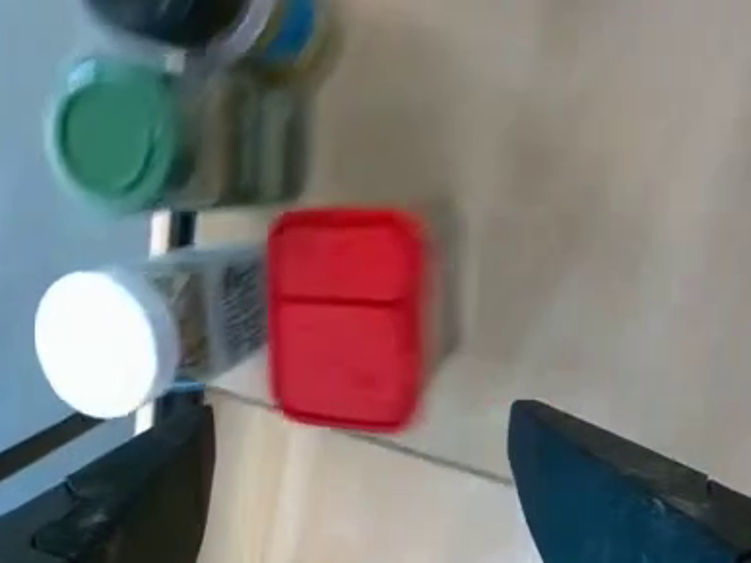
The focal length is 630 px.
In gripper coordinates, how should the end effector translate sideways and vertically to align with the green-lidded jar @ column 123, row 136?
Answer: 5.7 cm left, 4.4 cm up.
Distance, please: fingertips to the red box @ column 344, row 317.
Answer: 7.3 cm.
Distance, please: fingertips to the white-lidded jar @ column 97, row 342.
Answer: 9.8 cm.
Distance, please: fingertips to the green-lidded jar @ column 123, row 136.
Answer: 10.1 cm.
